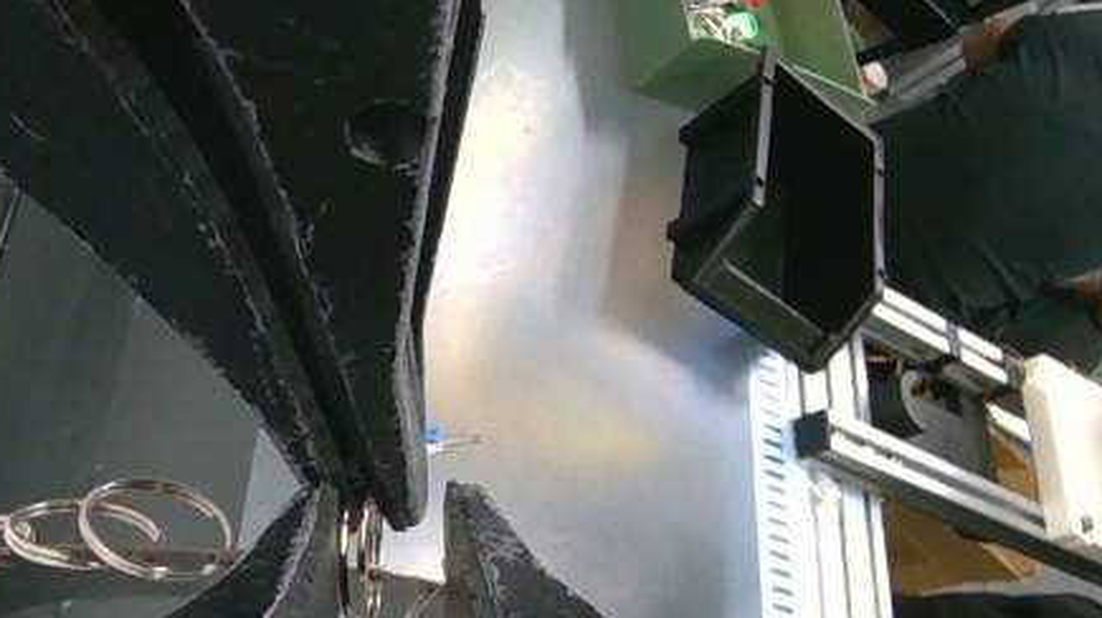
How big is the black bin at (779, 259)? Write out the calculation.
Physical size ≈ 16.7 cm
Opposite edges: (679, 134), (879, 288)
Apparent size = √((879 − 679)² + (288 − 134)²) = 252 px
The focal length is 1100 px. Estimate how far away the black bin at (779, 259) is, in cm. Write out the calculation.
Distance from the camera = focal length × physical size ÷ apparent size = 1100 × 16.7 ÷ 252 = 72.9 cm
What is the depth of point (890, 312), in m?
0.79
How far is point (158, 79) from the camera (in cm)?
8.8
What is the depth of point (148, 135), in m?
0.09
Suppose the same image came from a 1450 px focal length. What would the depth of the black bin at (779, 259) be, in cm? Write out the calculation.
Distance from the camera = focal length × physical size ÷ apparent size = 1450 × 16.7 ÷ 252 = 96.1 cm
